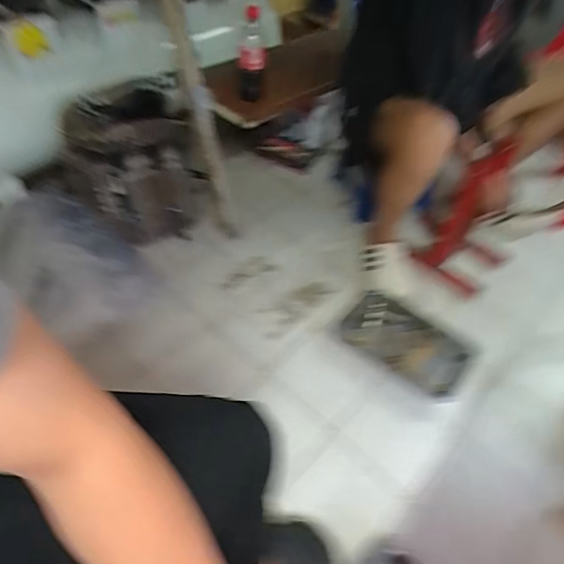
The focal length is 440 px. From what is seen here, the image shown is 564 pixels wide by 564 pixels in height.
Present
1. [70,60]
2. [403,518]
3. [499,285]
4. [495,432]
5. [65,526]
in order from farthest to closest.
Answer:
1. [499,285]
2. [70,60]
3. [495,432]
4. [403,518]
5. [65,526]

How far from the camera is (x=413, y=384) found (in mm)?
1007

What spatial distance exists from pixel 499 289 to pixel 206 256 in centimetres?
79.4

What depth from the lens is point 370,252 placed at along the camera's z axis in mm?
1198

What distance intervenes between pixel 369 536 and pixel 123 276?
29.79 inches

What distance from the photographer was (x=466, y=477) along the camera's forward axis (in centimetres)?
86.9

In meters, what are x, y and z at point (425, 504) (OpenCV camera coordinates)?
(0.276, 0.429, 0.836)

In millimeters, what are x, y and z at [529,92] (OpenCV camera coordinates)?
(590, -451, 1039)

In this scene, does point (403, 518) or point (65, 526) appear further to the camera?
point (403, 518)

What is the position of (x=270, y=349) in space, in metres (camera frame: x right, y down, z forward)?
(-0.027, 0.163, 1.049)

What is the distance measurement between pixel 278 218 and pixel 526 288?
2.528 feet

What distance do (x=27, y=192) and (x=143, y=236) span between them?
0.913ft

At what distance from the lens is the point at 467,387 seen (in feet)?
3.284

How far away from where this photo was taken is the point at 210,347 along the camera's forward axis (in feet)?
3.349

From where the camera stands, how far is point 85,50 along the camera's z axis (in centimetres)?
102.4

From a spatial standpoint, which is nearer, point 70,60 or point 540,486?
point 540,486

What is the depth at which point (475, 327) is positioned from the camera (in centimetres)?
109.8

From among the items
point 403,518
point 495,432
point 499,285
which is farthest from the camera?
point 499,285

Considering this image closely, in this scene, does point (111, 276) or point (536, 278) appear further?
point (536, 278)

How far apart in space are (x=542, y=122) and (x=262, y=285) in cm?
82.5

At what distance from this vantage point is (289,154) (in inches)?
59.15

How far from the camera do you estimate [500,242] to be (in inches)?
50.45

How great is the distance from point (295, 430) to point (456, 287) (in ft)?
1.932
